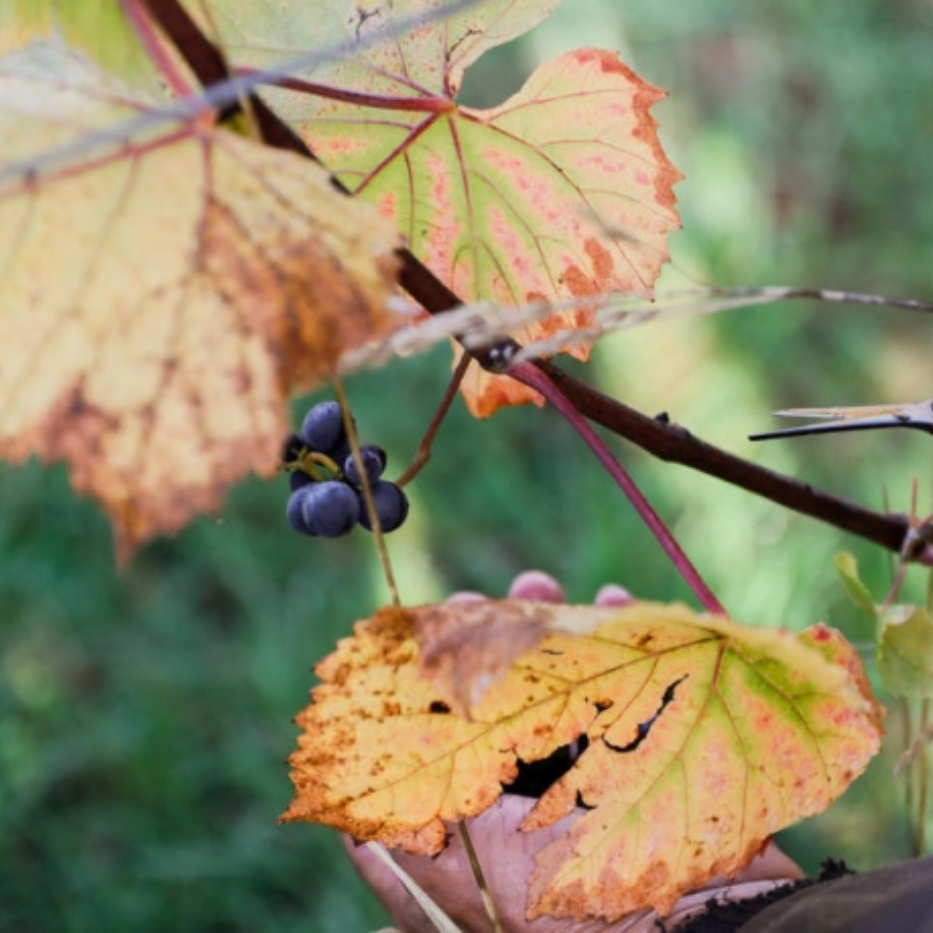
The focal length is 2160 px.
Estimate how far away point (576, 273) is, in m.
0.620
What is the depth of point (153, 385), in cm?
46.6
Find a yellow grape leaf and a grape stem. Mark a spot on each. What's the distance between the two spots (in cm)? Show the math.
Yellow grape leaf: pixel (608, 690), depth ≈ 57.0 cm
Grape stem: pixel (620, 480), depth ≈ 58.2 cm
Offset in the image plane ≈ 5.5 cm
Depth offset = 58.2 - 57.0 = 1.2 cm
Straight-line distance = √(offset in the image plane² + depth offset²) = √(5.5² + 1.2²) = 5.6 cm
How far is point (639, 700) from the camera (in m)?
0.574
